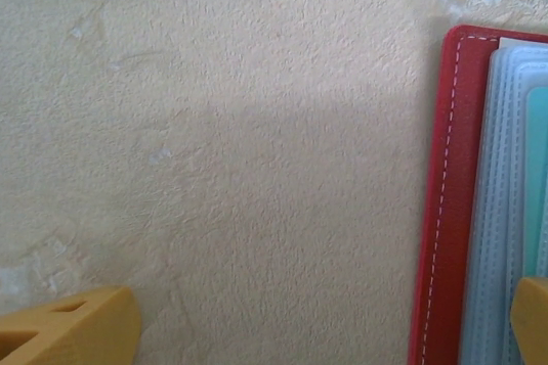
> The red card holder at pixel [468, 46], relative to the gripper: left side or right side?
right
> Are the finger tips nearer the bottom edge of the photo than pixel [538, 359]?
no
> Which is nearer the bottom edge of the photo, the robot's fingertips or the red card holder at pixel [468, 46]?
the robot's fingertips
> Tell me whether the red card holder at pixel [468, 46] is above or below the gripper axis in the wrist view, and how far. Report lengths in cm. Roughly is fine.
up 5
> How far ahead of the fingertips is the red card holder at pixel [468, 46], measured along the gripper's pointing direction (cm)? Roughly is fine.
3
